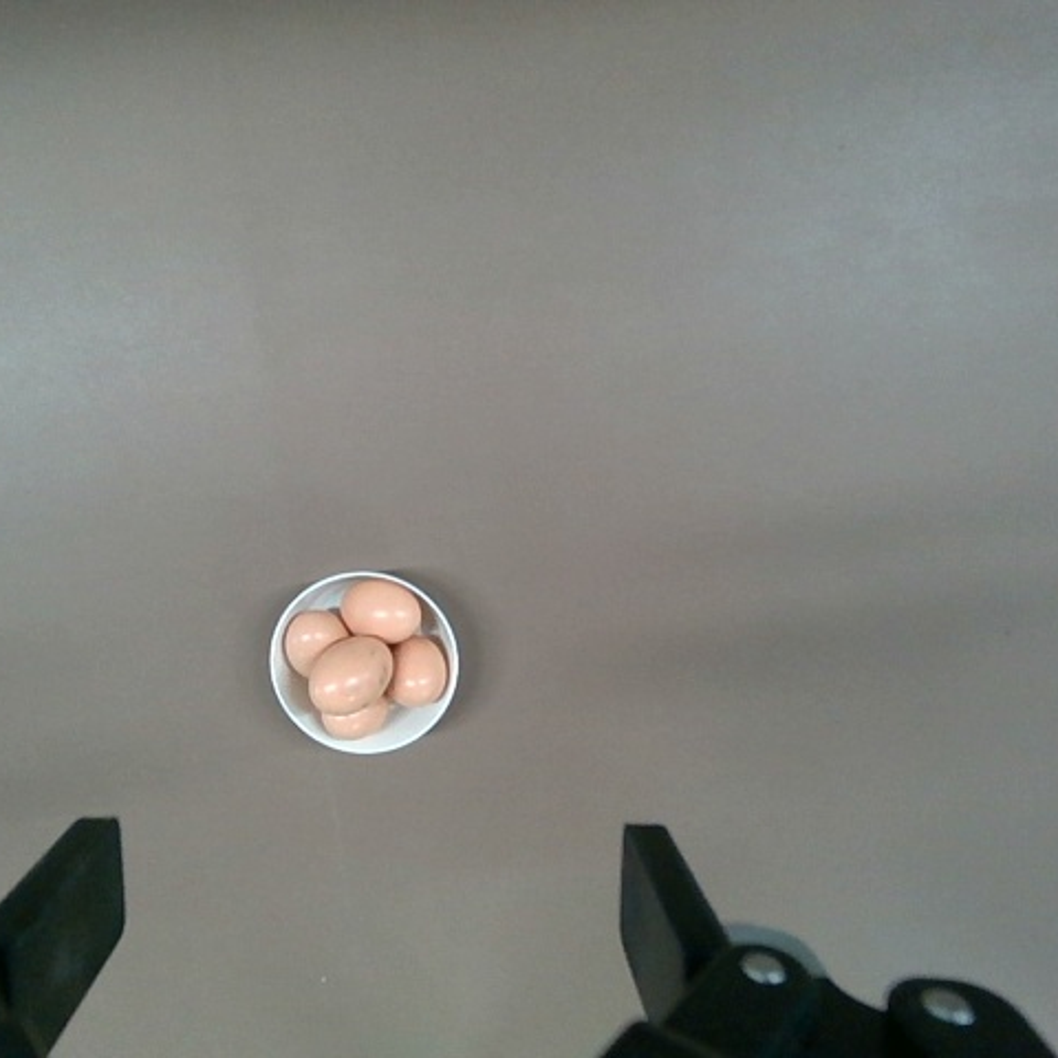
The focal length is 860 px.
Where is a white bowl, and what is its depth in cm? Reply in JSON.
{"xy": [408, 726], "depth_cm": 54.9}
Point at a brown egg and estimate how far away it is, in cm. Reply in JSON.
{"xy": [349, 677], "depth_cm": 51.1}
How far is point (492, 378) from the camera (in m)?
0.56
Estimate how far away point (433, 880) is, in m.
0.62
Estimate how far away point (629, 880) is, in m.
0.14
